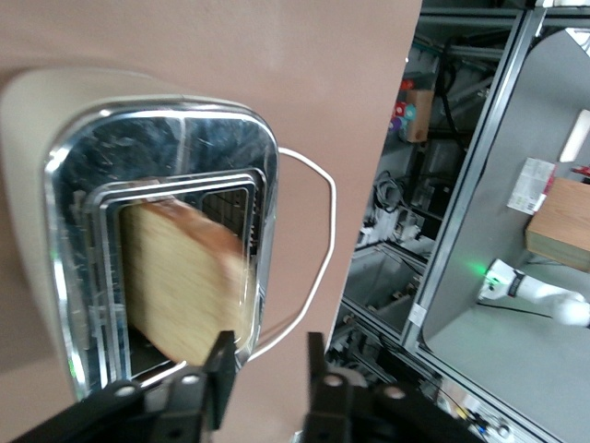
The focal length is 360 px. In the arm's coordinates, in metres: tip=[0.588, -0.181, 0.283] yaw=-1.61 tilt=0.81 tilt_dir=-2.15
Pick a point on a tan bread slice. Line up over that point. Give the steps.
Tan bread slice: at (181, 276)
Where the gripper would land: (246, 328)
Offset right in the picture ≈ -0.015 m
Offset up in the picture ≈ 0.023 m
Picture right, in the arm's axes = (cos(yaw), sin(yaw)) = (cos(-1.61), sin(-1.61)) = (-0.039, -0.999)
Picture up, in the arm's axes = (-sin(yaw), cos(yaw)) = (0.999, -0.039)
Move = offset right × picture right + offset up × picture up = -0.015 × (-0.039, -0.999) + 0.023 × (0.999, -0.039) = (0.024, 0.014) m
New position = tip + move = (0.588, -0.181) + (0.024, 0.014) = (0.612, -0.167) m
Length of the move = √(0.024² + 0.014²) = 0.028 m
Lined up already (within 0.02 m)? 0.028 ≥ 0.02, so no
